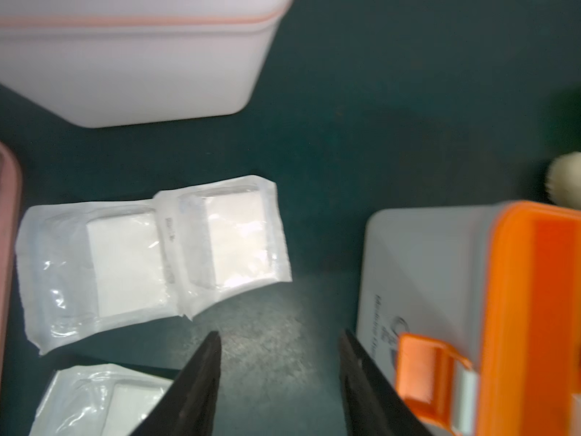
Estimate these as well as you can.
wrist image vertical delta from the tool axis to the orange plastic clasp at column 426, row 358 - Down: 59 millimetres
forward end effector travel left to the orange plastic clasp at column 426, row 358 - 36 millimetres
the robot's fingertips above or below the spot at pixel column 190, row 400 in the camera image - Above
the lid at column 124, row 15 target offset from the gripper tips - Left: 54 millimetres; up: 107 millimetres; forward: 42 millimetres
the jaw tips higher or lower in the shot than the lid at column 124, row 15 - Lower
